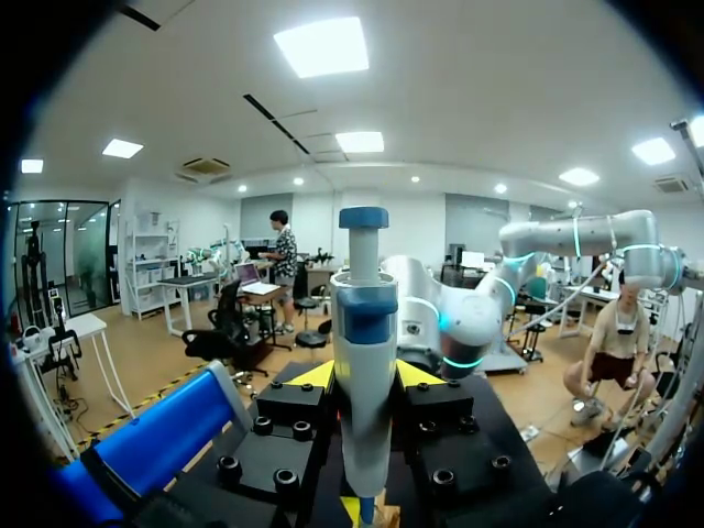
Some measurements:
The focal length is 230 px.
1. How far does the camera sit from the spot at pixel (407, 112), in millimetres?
2013 mm
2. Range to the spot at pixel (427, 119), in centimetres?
212 cm
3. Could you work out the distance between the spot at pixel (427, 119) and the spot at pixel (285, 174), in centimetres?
277 cm
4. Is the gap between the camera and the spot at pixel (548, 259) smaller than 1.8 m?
no
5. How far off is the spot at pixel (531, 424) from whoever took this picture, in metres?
1.10 m
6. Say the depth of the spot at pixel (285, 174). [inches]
152 in
